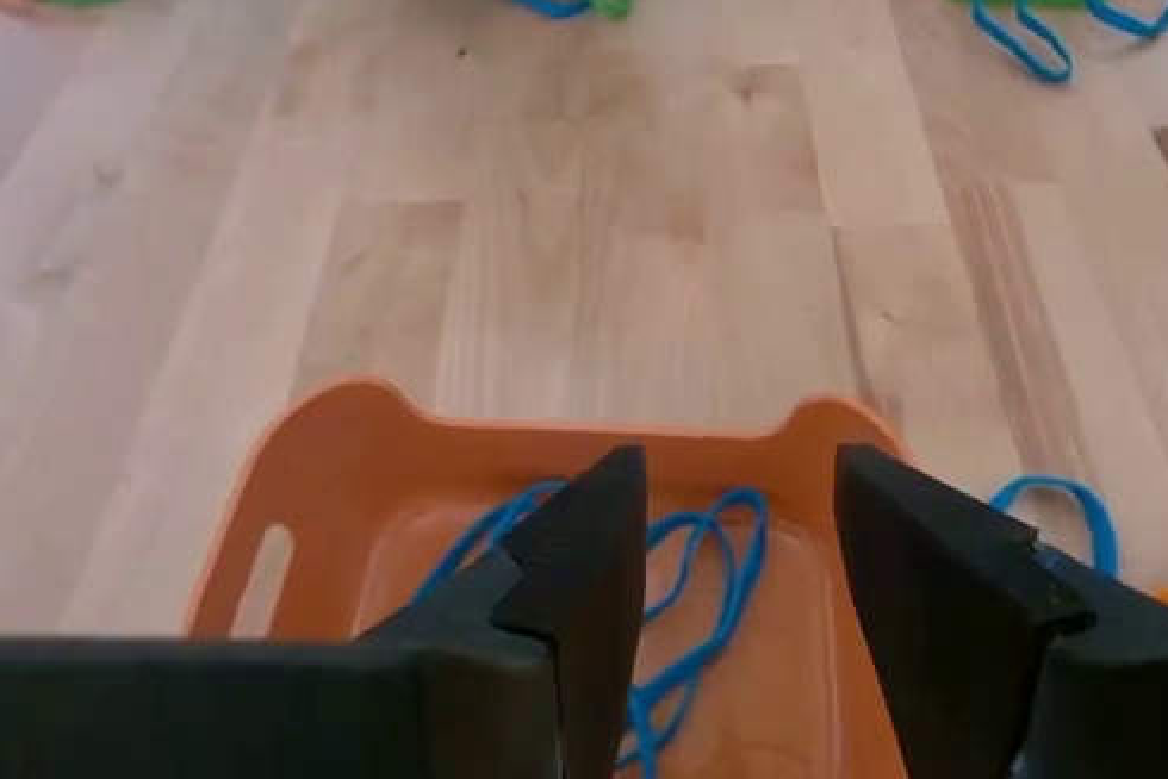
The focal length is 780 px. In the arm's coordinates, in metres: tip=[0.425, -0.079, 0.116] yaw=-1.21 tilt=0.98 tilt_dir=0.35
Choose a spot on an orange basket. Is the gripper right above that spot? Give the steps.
Orange basket: pixel (375, 477)
Spot straight below the gripper: (707, 687)
Error right in the picture ≈ -0.090 m
Error up in the picture ≈ 0.049 m
Picture right, in the arm's axes = (cos(yaw), sin(yaw)) = (cos(-1.21), sin(-1.21)) = (0.353, -0.936)
Picture up, in the arm's axes = (-sin(yaw), cos(yaw)) = (0.936, 0.353)
Move = error right · picture right + error up · picture up = -0.090 · (0.353, -0.936) + 0.049 · (0.936, 0.353) = (0.014, 0.102) m
Target = tip + move = (0.425, -0.079) + (0.014, 0.102) = (0.439, 0.023) m
Distance to move = √(0.014² + 0.102²) = 0.103 m
Lined up (within 0.02 m)? 0.103 ≥ 0.02, so no
